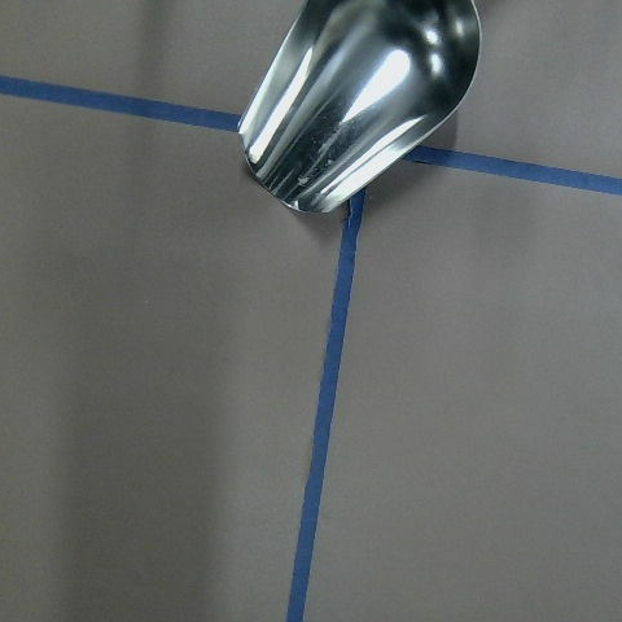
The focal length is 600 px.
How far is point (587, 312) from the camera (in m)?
0.373
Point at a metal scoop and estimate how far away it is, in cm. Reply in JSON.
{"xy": [358, 92], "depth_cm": 33.5}
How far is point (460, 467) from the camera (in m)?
0.371
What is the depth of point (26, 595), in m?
0.352
